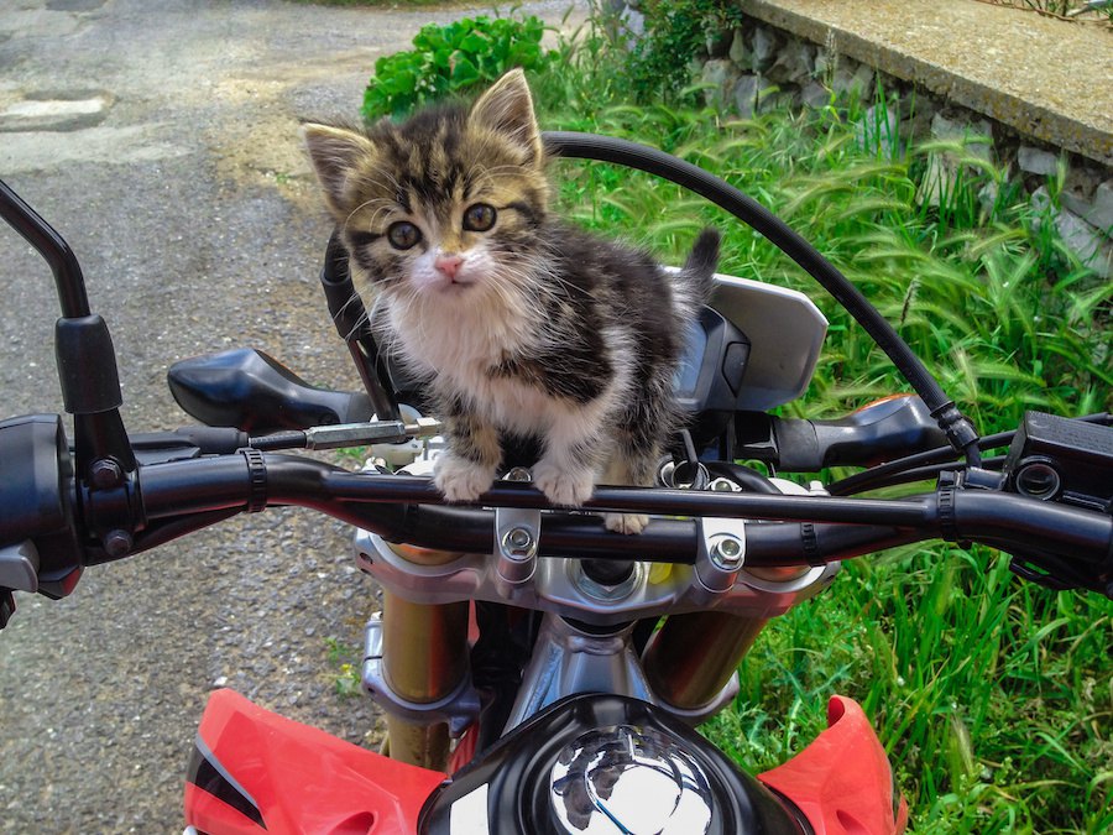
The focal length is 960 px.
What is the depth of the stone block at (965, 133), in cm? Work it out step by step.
Edges: (930, 129), (993, 142)
Actual size ~ 28.2 cm
Size in the image = sqrt((993 - 930)**2 + (142 - 129)**2) = 64 px
Depth = focal length * actual size / size in the image = 960 * 28.2 / 64 = 423.0 cm
